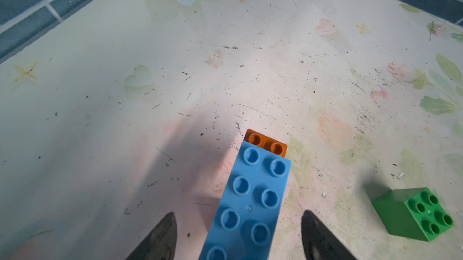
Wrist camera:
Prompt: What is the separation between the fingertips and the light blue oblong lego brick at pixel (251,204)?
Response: Roughly 1.3cm.

